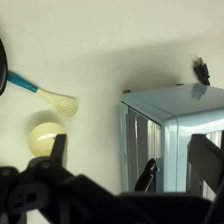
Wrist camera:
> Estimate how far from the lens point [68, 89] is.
~45.6 centimeters
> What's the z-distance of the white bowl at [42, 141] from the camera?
~46.0 centimeters
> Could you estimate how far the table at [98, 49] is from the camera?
~45.3 centimeters
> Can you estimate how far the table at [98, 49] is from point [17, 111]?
~20.1 centimeters
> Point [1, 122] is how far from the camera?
~42.9 centimeters
